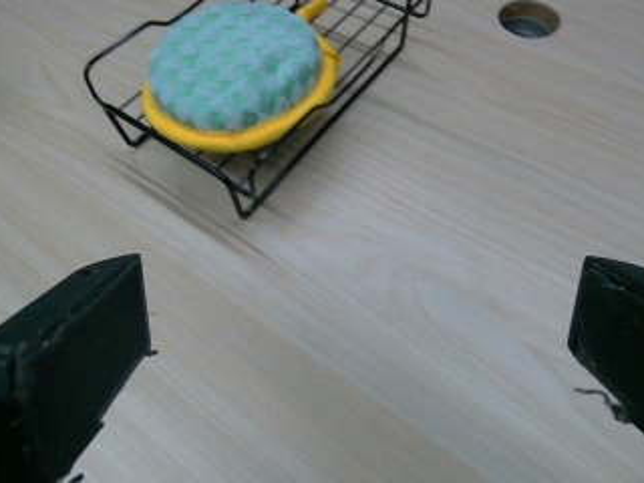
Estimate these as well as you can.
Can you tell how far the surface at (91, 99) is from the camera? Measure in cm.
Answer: Estimated at 33.8 centimeters.
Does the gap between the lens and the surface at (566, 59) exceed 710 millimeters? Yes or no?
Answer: No.
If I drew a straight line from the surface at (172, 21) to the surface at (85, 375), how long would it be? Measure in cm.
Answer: Around 35.9 centimeters, point to point.
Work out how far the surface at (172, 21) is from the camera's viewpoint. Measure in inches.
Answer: The camera is 13.9 inches from the surface at (172, 21).
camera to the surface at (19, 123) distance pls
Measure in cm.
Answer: Roughly 33.1 centimeters.
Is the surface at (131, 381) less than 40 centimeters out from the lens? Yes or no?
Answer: Yes.
